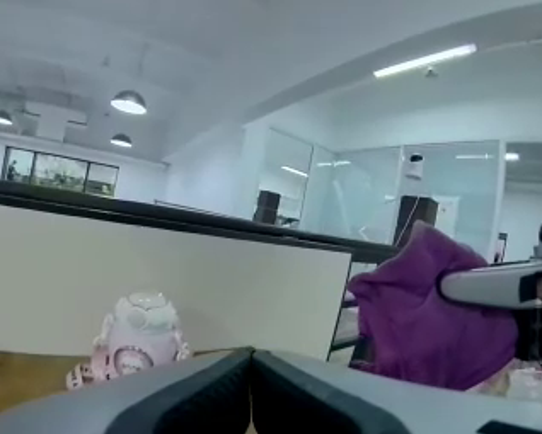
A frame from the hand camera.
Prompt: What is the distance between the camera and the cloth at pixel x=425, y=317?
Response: 0.6 feet

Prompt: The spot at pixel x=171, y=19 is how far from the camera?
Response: 8.9 feet

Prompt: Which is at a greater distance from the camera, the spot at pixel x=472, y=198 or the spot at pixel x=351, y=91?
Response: the spot at pixel x=351, y=91

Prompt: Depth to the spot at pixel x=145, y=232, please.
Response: 1.3 feet

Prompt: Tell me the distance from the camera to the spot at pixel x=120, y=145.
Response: 16.3 feet

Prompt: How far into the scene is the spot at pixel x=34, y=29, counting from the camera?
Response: 7.6 feet

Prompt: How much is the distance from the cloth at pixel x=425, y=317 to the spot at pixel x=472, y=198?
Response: 10.8 feet

